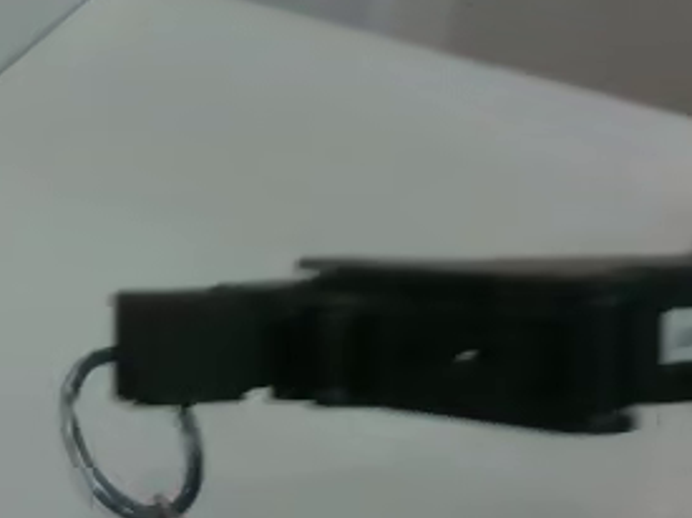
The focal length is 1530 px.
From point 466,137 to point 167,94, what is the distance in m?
0.142

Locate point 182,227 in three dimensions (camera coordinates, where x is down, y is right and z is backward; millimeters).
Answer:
(-13, -68, -638)

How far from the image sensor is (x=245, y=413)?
1.817ft

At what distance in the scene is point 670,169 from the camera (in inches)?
28.84

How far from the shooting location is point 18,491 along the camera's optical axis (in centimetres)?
50.3

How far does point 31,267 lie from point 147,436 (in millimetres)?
102

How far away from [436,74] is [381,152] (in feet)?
0.268

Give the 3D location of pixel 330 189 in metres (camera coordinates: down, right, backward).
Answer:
(-0.031, -0.007, -0.679)

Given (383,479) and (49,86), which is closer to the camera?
(383,479)

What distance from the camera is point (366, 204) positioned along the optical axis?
2.206ft

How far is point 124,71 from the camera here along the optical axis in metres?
0.729

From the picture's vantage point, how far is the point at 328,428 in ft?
1.822

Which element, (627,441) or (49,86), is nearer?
(627,441)

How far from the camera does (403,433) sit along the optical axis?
0.560 meters

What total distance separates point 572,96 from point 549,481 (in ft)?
0.899

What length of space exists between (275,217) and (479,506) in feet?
0.568

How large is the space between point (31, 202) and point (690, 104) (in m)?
1.094

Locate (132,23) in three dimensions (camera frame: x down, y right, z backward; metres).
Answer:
(-0.119, -0.107, -0.767)

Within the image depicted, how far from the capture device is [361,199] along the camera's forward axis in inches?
26.59

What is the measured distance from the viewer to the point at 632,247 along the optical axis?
2.231 ft
